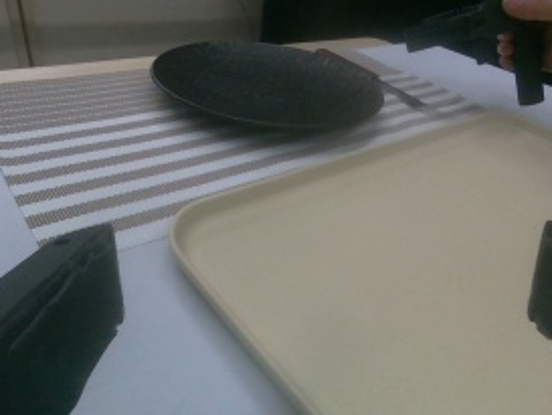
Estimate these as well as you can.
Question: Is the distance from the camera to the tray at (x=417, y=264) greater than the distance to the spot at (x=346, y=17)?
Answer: nope

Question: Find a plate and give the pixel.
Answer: (x=267, y=81)

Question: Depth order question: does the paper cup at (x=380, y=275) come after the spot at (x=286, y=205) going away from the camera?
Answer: no paper cup in this image

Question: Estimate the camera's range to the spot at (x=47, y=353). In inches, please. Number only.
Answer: 2.7

